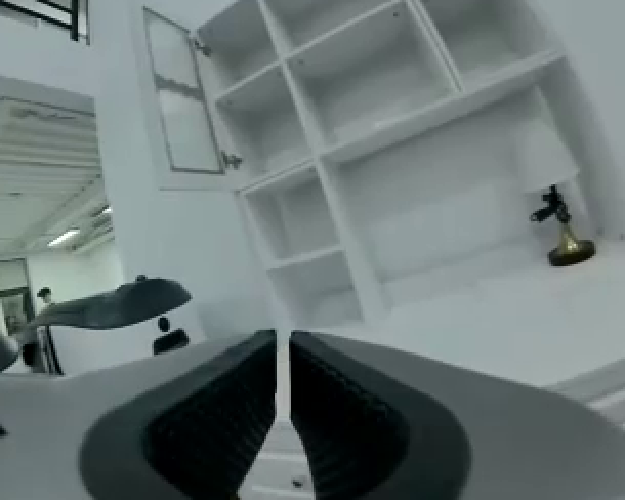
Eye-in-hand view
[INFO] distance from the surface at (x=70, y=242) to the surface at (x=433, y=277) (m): 6.99
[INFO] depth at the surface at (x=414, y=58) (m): 0.91
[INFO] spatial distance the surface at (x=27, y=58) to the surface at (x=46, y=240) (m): 5.28
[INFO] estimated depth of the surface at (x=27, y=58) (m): 1.24
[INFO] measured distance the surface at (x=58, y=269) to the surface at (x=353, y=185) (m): 7.55
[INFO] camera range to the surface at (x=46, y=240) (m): 5.00
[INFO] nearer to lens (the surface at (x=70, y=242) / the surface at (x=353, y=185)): surface at (x=353, y=185)
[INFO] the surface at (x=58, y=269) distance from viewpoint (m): 5.78
